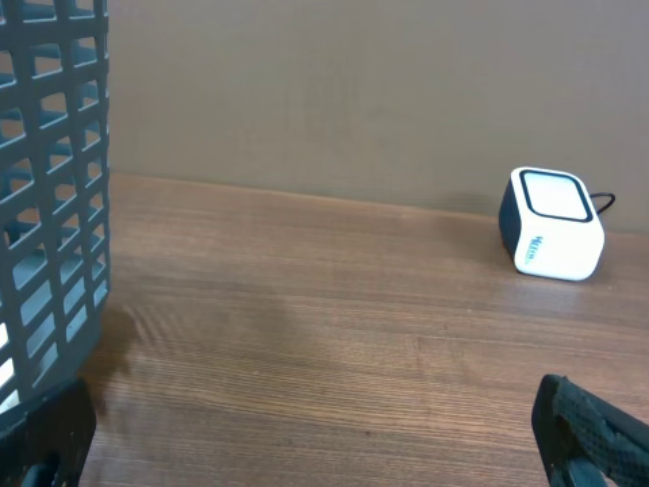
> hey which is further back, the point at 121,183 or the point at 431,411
Comparing the point at 121,183 with the point at 431,411, the object at greater depth is the point at 121,183.
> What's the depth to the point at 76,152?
The distance between the lens and the point at 76,152 is 9.8 inches.
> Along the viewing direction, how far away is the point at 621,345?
The point at 621,345 sits 15.9 inches from the camera.
